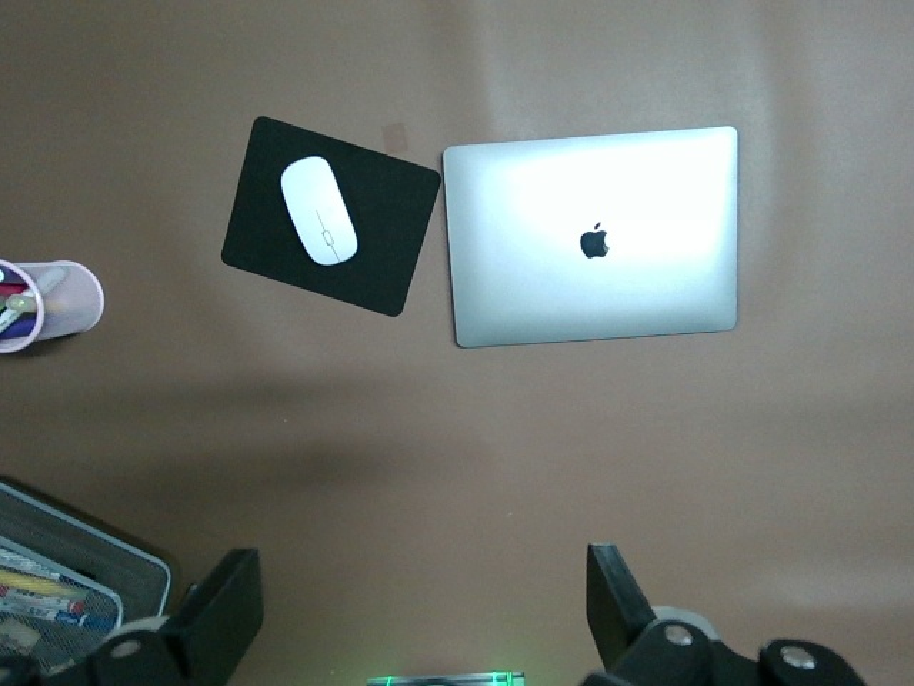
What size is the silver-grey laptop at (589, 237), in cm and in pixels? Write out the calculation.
True size ~ 30.2 cm
Endpoints: (450, 247), (736, 228)
Size in pixels = sqrt((736 - 450)**2 + (247 - 228)**2) = 287 px
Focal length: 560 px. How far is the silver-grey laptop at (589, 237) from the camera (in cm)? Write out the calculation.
Distance from the camera = focal length * true size / size in pixels = 560 * 30.2 / 287 = 58.9 cm
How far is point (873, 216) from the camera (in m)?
0.576
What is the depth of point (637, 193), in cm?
57.5
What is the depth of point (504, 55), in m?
0.561
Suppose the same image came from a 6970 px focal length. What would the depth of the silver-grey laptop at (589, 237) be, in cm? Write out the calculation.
Distance from the camera = focal length * true size / size in pixels = 6970 * 30.2 / 287 = 733.4 cm
